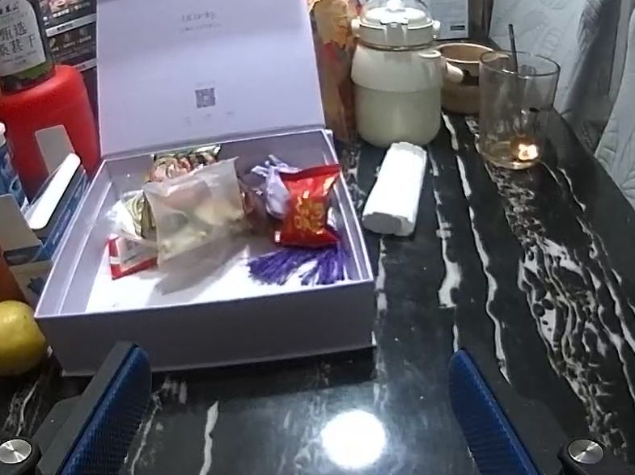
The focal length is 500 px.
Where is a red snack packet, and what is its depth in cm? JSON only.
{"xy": [308, 206], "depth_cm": 39.1}
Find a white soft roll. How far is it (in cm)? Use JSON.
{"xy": [395, 190], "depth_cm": 44.1}
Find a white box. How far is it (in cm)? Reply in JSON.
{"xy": [213, 335], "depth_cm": 30.5}
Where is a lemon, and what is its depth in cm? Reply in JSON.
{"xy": [13, 337], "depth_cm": 29.4}
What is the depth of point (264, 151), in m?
0.48
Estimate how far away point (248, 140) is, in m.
0.47
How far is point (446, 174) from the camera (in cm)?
49.5
